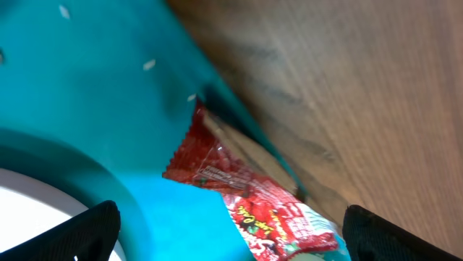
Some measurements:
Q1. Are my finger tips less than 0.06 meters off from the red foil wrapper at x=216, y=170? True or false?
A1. True

